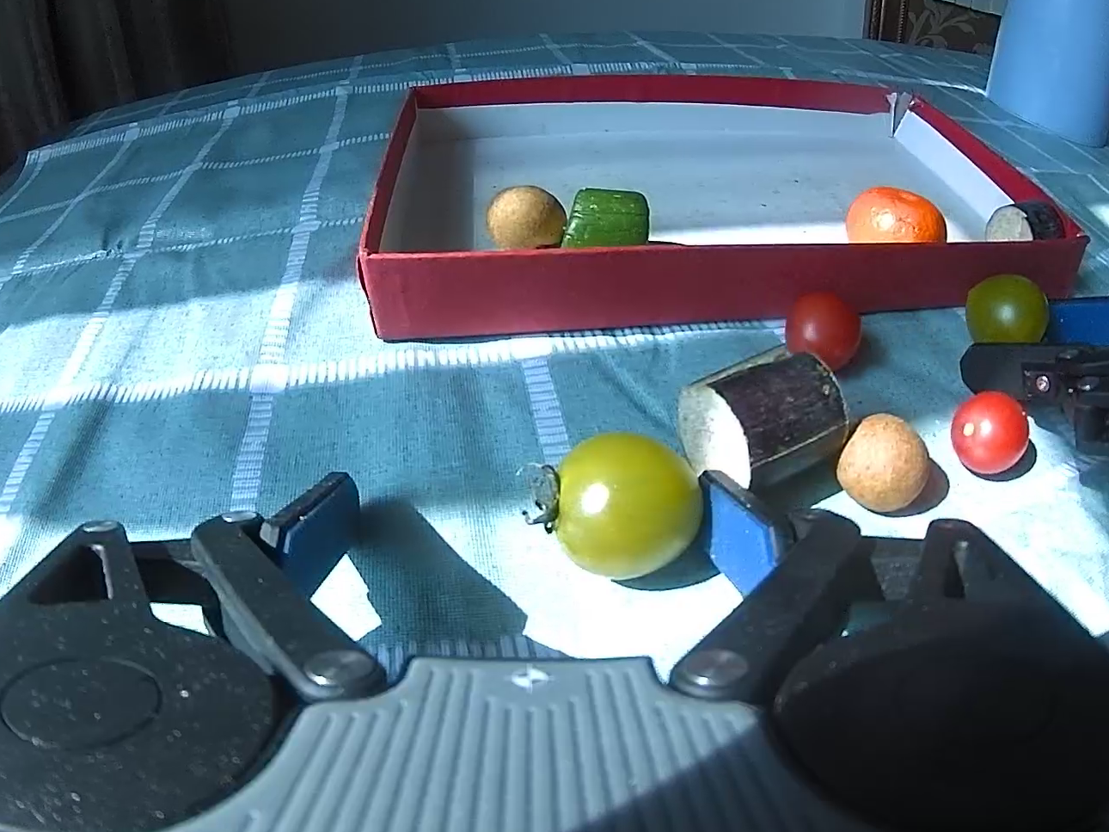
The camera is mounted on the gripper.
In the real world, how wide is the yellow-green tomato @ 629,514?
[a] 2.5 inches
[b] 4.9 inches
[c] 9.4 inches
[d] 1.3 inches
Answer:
d
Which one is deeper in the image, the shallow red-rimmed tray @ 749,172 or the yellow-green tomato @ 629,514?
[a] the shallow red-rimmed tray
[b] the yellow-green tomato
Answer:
a
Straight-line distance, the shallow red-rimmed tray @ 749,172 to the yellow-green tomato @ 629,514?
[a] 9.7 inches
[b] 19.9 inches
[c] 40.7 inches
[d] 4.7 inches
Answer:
a
